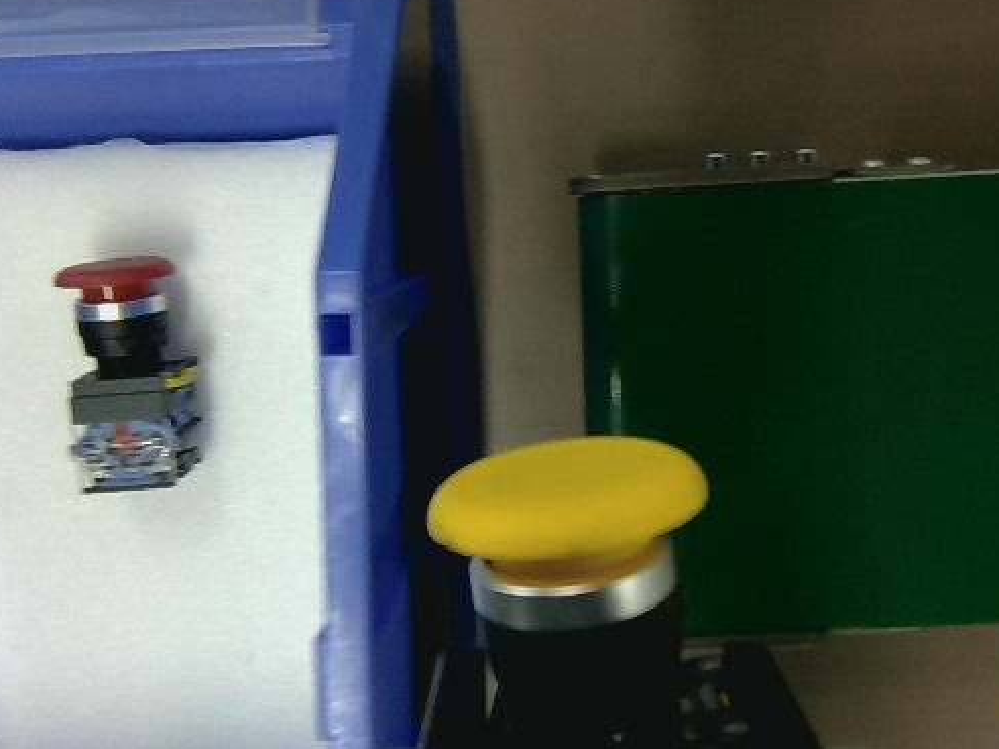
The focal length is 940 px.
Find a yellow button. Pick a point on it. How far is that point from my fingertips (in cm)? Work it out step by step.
Where the fingertips would meet: at (617, 702), depth ~ 16.0 cm
Yellow button: at (595, 497), depth ~ 13.9 cm
Forward = object depth - fingertip depth = 13.9 - 16.0 = -2.1 cm
Right of the fingertips ~ -0.5 cm
Down from the fingertips ~ -3.8 cm
Straight-line distance = sqrt(forward**2 + right**2 + down**2) = sqrt((-2.1)**2 + (-0.5)**2 + (-3.8)**2) = 4.4 cm
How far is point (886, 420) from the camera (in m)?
0.308
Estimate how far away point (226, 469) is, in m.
0.354
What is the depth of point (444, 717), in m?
0.133
